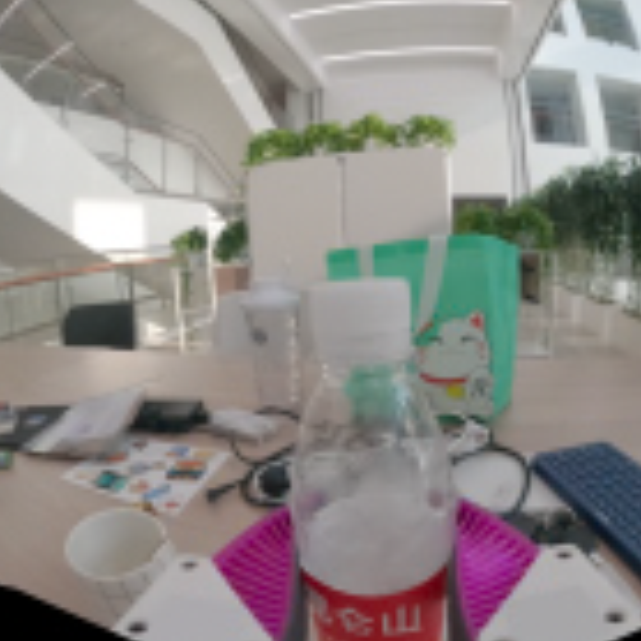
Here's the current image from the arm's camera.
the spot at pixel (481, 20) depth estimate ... 4.39 m
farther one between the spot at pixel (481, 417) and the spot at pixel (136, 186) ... the spot at pixel (136, 186)
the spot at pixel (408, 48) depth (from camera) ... 5.62 m
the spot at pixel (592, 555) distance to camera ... 0.23 m
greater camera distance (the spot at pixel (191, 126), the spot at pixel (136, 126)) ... the spot at pixel (191, 126)
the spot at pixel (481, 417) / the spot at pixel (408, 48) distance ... 7.13 m
